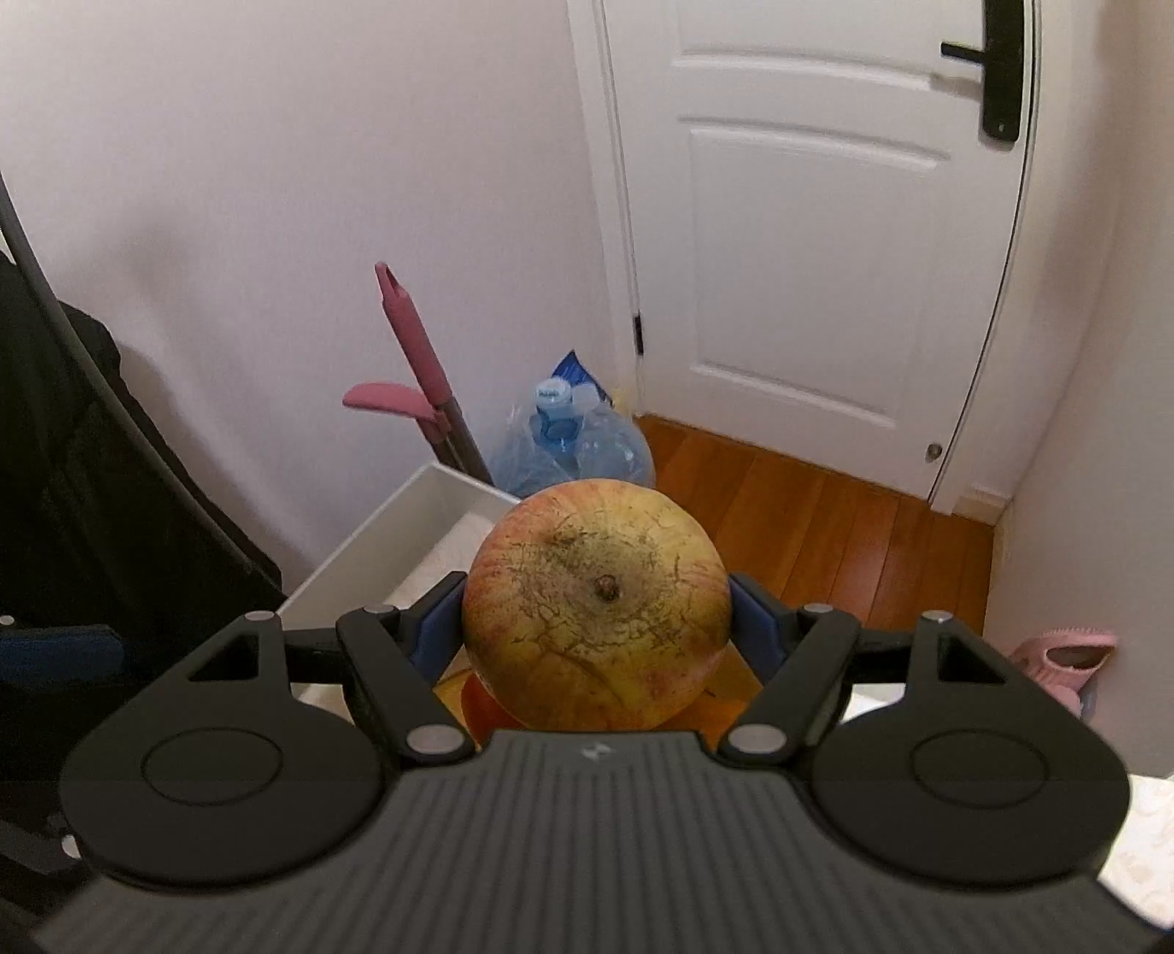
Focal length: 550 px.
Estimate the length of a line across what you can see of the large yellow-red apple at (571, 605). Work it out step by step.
Real span ~ 5.9 cm
Opposite edges: (463, 605), (731, 605)
Span in pixels = 731 - 463 = 268 px
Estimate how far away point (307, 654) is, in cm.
7.9
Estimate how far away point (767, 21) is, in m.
0.647
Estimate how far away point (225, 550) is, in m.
0.400
